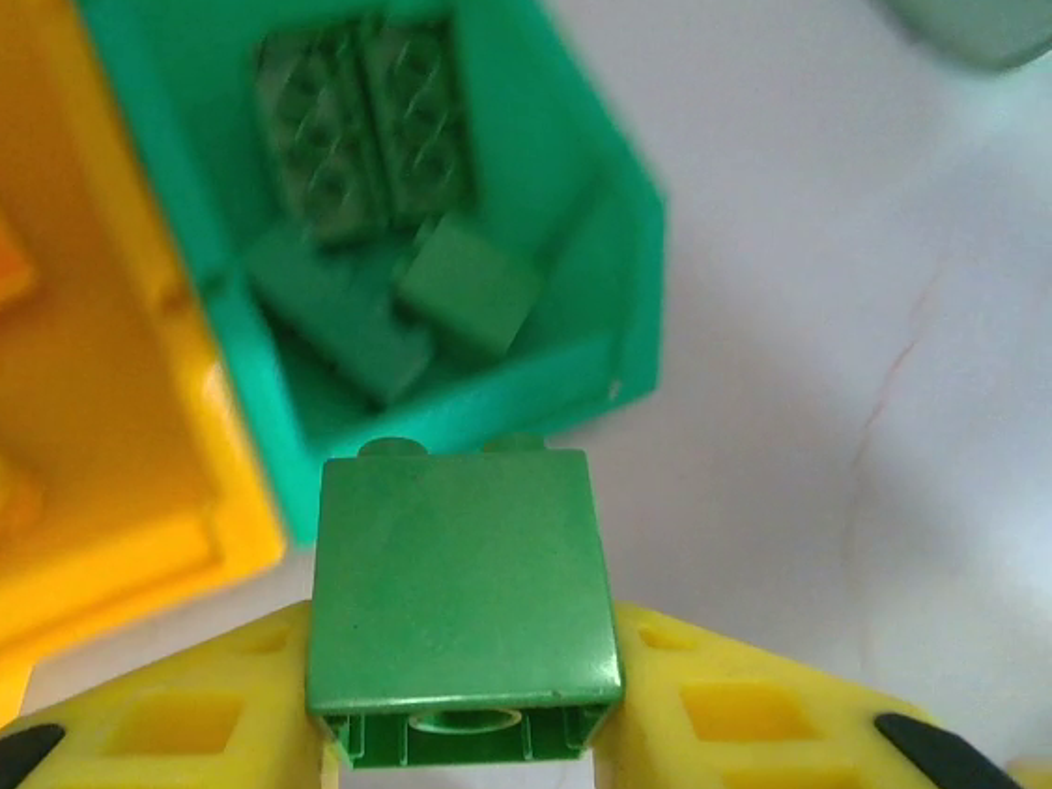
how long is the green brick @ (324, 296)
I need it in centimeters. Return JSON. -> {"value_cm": 6.3}
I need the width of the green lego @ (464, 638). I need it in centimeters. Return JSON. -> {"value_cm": 3.2}
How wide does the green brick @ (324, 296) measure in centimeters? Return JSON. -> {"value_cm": 2.7}
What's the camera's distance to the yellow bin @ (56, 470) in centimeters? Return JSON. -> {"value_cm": 21.6}
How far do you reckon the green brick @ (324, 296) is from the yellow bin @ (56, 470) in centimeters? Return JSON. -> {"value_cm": 9.5}
